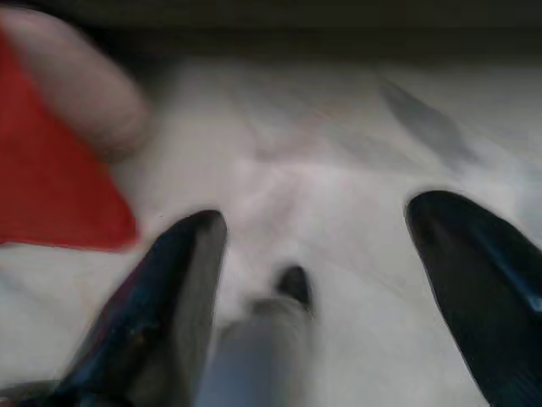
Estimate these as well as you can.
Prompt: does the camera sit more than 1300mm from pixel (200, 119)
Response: no

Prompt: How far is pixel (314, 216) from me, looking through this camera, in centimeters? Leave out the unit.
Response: 63.6

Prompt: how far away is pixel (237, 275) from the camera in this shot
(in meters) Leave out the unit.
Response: 0.640

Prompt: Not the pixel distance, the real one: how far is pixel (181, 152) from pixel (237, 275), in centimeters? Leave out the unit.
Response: 33.4

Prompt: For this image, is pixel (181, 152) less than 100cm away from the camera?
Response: yes

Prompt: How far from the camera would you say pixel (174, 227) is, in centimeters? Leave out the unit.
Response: 7.8

